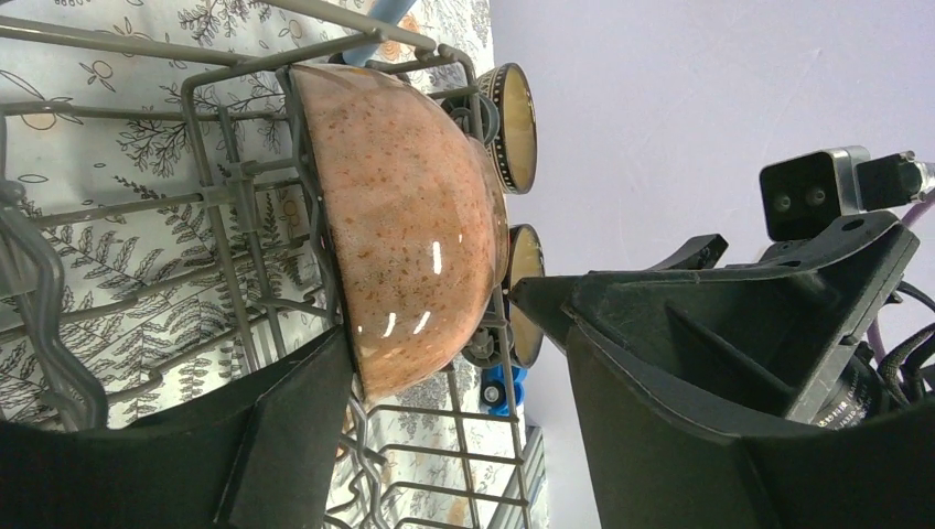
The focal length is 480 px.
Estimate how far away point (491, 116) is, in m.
0.239
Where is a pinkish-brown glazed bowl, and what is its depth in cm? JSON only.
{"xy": [410, 186], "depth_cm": 13.7}
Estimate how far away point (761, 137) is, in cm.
53.1
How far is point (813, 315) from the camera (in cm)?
17.0
